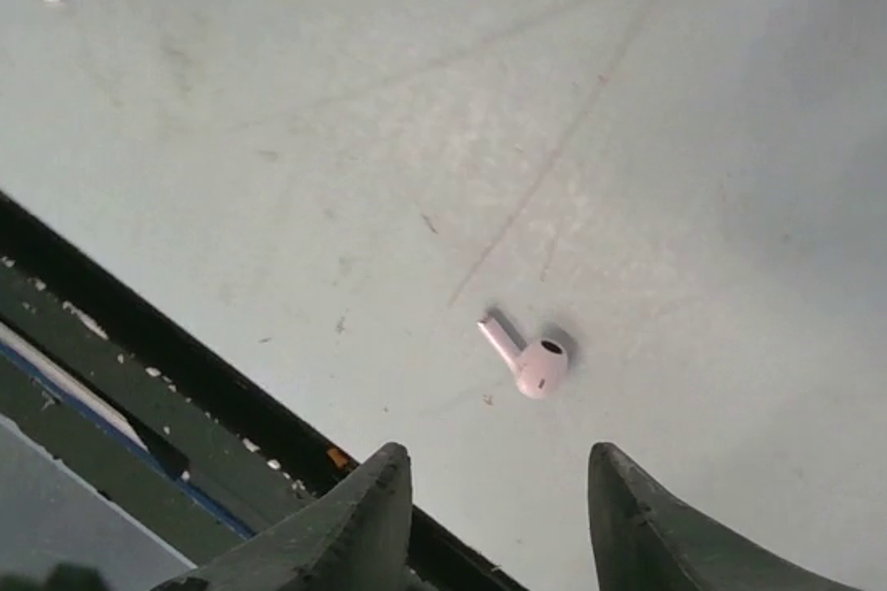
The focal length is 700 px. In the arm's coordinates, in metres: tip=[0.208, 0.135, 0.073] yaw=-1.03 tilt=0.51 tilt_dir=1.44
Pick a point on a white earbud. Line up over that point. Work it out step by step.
White earbud: pixel (538, 365)
Where the gripper would land: (595, 312)
Error right in the picture ≈ -0.014 m
Error up in the picture ≈ -0.017 m
Picture right, in the arm's axes = (cos(yaw), sin(yaw)) = (cos(-1.03), sin(-1.03)) = (0.515, -0.857)
Picture up, in the arm's axes = (-sin(yaw), cos(yaw)) = (0.857, 0.515)
Move = error right · picture right + error up · picture up = -0.014 · (0.515, -0.857) + (-0.017) · (0.857, 0.515) = (-0.022, 0.003) m
New position = tip + move = (0.208, 0.135) + (-0.022, 0.003) = (0.186, 0.138) m
Distance to move = √((-0.022)² + 0.003²) = 0.022 m
Already lined up (within 0.02 m)? 0.022 ≥ 0.02, so no
